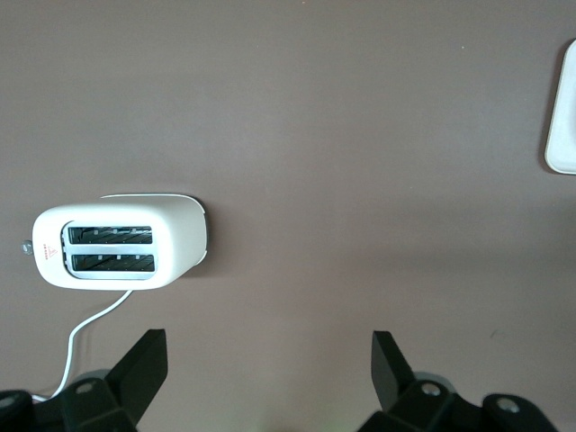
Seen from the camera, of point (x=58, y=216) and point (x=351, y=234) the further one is point (x=351, y=234).
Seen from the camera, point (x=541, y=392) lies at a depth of six hundred sixty-one millimetres.
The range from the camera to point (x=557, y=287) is six hundred twenty-seven millimetres.
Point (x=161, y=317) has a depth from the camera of six hundred ninety-four millimetres.
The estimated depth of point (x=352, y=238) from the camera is six hundred forty millimetres.
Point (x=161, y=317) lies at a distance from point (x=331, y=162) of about four hundred fifty millimetres.
